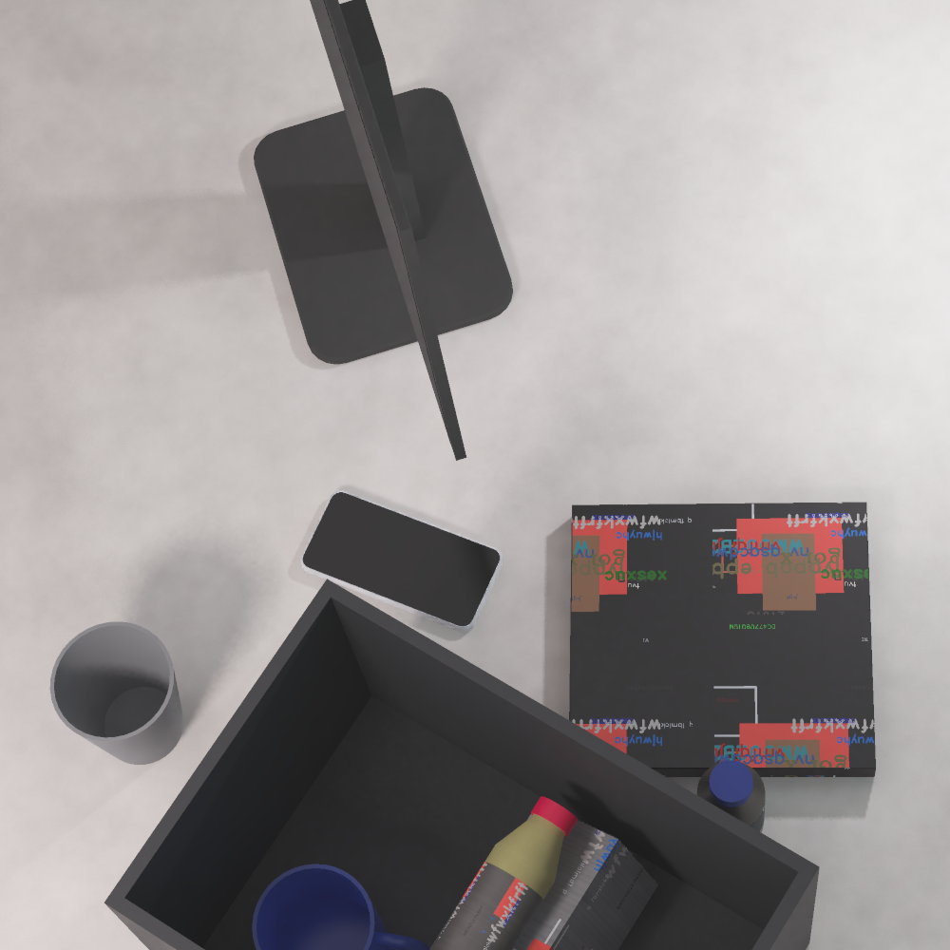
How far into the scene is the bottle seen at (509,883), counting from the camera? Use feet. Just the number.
5.7
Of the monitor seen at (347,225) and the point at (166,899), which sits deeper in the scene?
monitor seen at (347,225)
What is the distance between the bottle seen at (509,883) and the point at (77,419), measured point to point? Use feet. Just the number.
1.8
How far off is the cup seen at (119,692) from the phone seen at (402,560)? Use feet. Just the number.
0.8
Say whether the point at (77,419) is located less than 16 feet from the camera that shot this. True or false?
true
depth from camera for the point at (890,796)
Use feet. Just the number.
6.1
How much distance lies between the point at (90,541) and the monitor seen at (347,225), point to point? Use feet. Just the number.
1.1
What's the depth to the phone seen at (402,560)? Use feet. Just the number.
6.5
